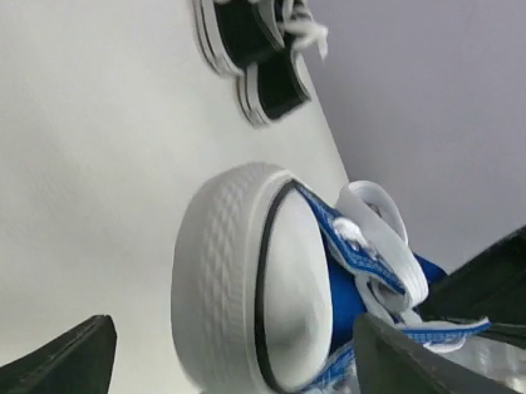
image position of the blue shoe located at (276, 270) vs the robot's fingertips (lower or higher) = higher
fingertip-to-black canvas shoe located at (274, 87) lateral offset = right 4.5 cm
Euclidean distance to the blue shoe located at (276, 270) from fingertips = 2.2 cm
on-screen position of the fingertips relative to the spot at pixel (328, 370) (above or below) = above
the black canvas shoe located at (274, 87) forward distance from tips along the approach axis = 41.6 cm
